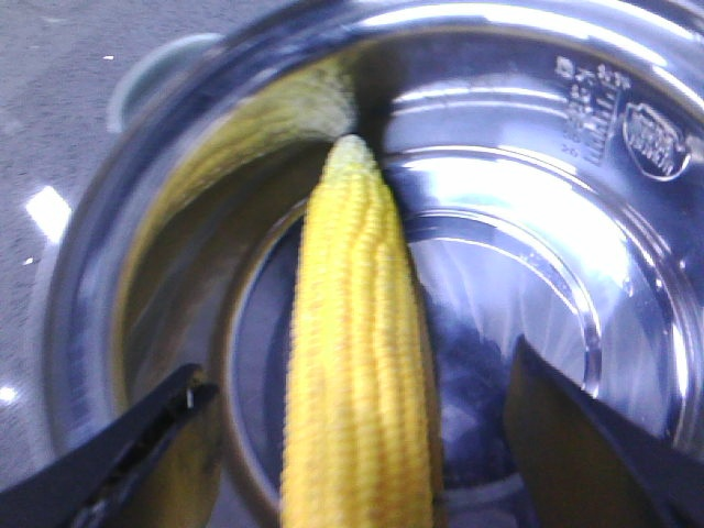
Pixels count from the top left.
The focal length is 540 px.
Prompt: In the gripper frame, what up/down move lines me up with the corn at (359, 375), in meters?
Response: 0.035 meters down.

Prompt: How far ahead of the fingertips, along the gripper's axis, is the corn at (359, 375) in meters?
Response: 0.062 meters.

